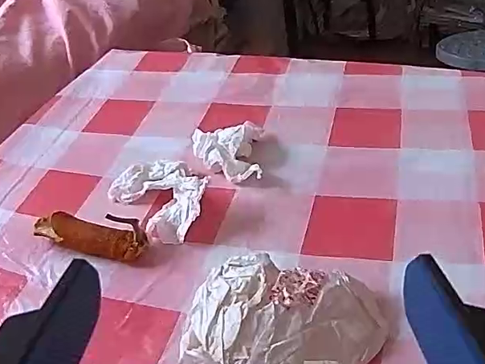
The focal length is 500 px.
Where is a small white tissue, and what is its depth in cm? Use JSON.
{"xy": [222, 149], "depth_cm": 36.9}
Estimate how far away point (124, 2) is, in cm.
65.1
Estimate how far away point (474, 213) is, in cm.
29.8
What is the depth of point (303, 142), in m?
0.390
